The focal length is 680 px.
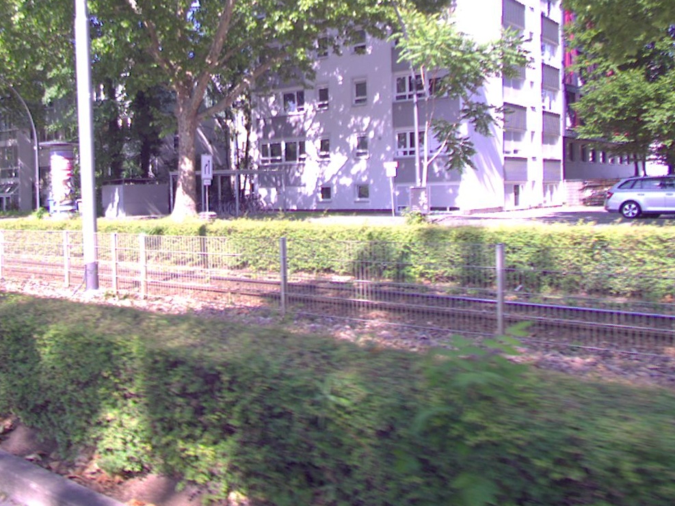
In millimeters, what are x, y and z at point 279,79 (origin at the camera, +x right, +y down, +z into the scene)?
(-2847, -8218, 32748)

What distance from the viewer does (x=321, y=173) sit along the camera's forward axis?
39469 mm

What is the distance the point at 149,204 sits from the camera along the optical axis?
130 ft

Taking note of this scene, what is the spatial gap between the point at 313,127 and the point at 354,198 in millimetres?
4882

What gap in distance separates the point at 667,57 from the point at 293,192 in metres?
23.2

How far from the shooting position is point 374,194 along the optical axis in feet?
124

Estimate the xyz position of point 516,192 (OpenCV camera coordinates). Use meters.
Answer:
(10.14, -3.41, 40.54)

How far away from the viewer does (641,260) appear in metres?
8.72

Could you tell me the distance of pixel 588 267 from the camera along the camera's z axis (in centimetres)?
909

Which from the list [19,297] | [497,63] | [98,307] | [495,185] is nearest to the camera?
[98,307]

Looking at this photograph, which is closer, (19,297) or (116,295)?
(116,295)

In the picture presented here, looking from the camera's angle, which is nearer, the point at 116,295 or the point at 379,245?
the point at 116,295

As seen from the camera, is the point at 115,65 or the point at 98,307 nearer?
the point at 98,307

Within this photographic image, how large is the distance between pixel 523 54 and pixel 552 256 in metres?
16.3

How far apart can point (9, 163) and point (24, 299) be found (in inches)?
2141

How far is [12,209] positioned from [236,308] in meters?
51.7

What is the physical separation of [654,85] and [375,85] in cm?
1578

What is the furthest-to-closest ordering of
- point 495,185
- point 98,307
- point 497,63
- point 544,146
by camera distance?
point 544,146 → point 495,185 → point 497,63 → point 98,307

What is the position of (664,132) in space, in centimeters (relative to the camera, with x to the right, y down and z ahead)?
(1751, -642, 3911)

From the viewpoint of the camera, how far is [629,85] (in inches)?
1516

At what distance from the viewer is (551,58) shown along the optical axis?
149ft

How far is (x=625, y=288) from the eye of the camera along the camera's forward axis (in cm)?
889

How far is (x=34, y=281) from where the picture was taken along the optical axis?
12408 mm
